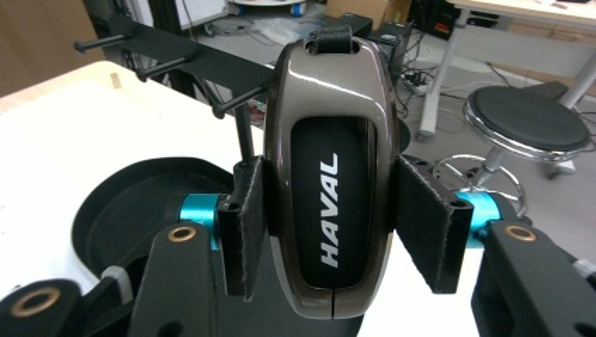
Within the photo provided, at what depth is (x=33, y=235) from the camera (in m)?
0.306

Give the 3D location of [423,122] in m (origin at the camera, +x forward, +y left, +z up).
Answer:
(1.580, -0.654, 0.235)

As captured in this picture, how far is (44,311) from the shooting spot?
47 millimetres

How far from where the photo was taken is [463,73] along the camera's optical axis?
227.4 centimetres

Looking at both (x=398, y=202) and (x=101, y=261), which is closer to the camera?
(x=398, y=202)

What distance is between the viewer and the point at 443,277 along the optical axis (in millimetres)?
74

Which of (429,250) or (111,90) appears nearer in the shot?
(429,250)

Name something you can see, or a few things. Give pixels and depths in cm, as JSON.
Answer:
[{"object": "key fob", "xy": [328, 174], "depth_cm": 9.3}]

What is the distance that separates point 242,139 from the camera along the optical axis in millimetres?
238

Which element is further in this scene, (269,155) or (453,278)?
(269,155)

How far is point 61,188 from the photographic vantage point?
1.148 ft

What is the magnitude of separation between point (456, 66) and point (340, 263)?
8.737 feet

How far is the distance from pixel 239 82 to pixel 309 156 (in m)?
0.115

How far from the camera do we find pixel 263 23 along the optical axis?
2506 millimetres

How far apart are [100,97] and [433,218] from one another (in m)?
0.558

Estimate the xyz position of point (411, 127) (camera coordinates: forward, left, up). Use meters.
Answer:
(1.662, -0.619, 0.224)

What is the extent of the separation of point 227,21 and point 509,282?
2.773 m

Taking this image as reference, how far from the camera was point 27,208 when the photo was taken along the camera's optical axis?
1.077 ft
